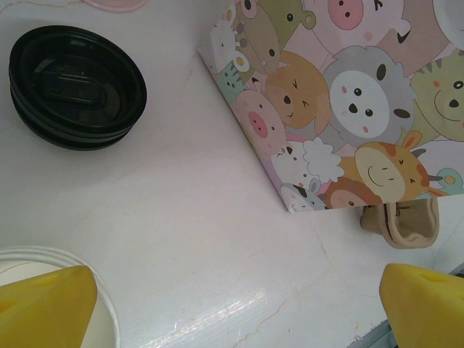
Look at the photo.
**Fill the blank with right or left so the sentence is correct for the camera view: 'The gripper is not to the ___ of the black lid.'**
Left

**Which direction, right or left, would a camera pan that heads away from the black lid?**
Right

